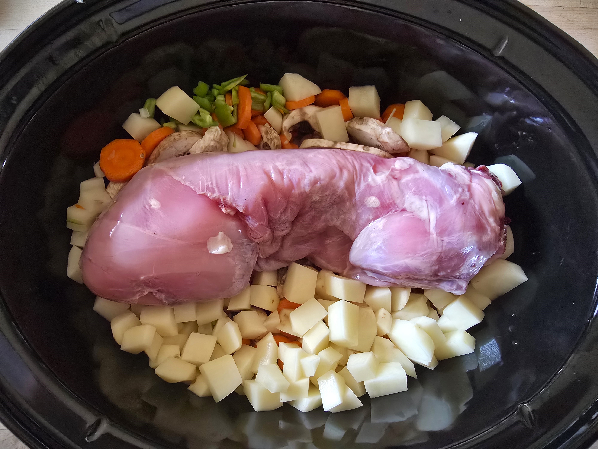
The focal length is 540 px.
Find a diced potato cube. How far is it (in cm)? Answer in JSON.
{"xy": [387, 380], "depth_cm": 31.9}
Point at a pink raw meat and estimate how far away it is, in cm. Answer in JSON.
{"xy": [293, 224], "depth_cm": 32.6}
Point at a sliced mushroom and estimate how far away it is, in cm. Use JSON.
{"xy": [343, 147], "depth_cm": 34.8}
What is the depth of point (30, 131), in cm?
29.0
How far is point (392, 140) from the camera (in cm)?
34.6
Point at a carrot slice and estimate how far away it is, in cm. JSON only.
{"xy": [122, 159], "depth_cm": 33.6}
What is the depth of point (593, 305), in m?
0.305
